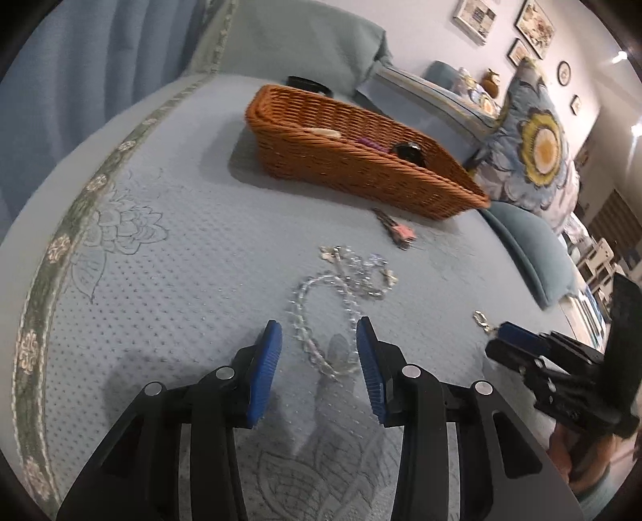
The estimated depth of the point at column 143, row 247 from the camera is 14cm.
The range from the camera to the point at column 244, row 457 is 8cm.
The Euclidean distance from the point at column 128, row 320 to the point at column 143, row 247 measures 5cm.
The camera depth at the point at column 156, row 97 is 38cm.
Along the camera's viewing axis, the point at column 128, row 320 is 10cm out.
The nearer to the camera, of the point at column 257, row 130 and the point at column 426, row 374, is the point at column 426, row 374.
